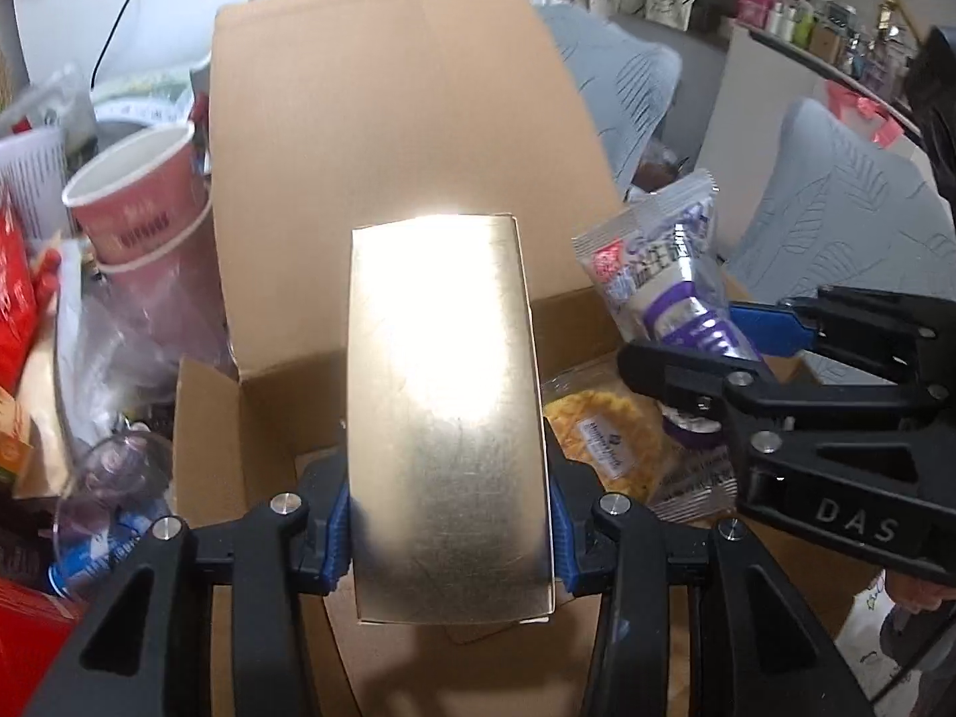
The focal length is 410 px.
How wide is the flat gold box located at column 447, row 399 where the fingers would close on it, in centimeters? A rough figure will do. 4
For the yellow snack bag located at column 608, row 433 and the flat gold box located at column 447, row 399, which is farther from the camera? yellow snack bag
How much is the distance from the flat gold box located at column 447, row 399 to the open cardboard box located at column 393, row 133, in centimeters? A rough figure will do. 17
